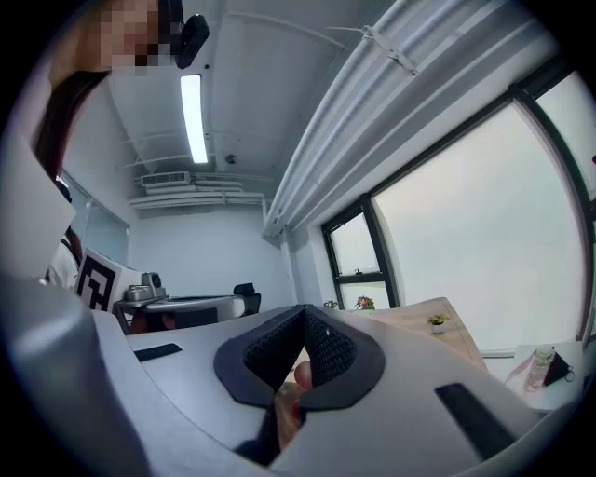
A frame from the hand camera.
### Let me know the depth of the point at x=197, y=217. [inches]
99.2 inches

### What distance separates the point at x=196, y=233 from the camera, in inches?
95.0 inches

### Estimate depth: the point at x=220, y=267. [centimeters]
242.5 centimeters

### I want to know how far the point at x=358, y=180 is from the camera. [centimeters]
118.1 centimeters

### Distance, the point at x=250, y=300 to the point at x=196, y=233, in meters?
1.769 meters

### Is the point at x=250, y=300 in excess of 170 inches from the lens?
no

